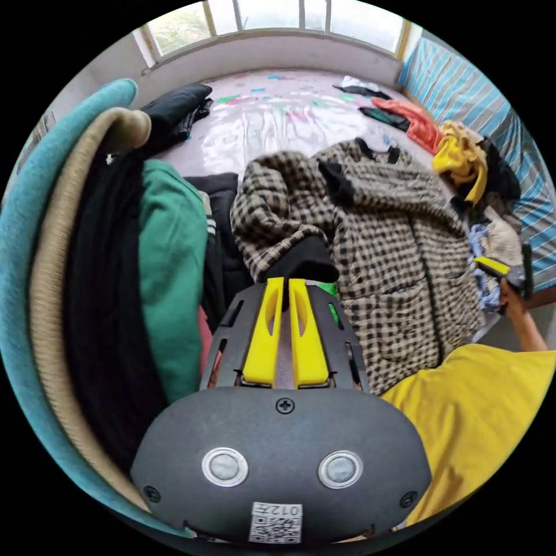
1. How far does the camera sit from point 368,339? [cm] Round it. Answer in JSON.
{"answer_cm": 25}
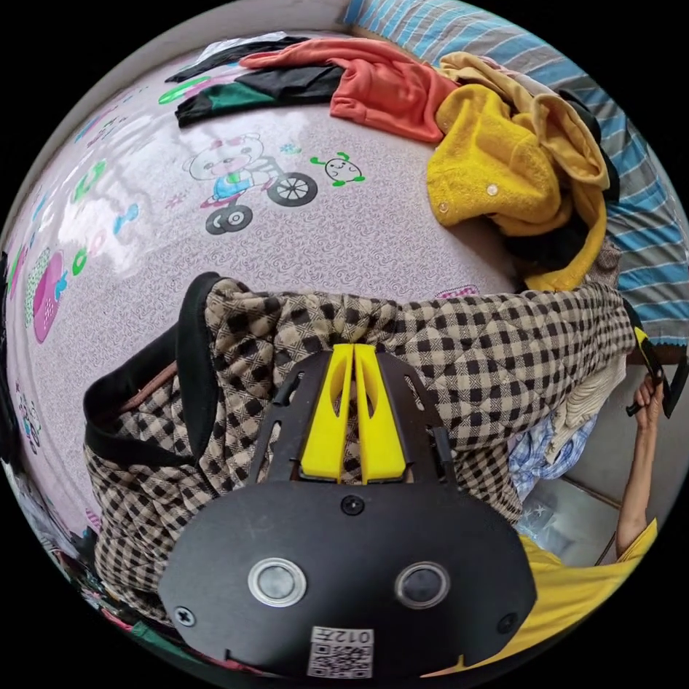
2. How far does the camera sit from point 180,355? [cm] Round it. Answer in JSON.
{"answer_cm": 11}
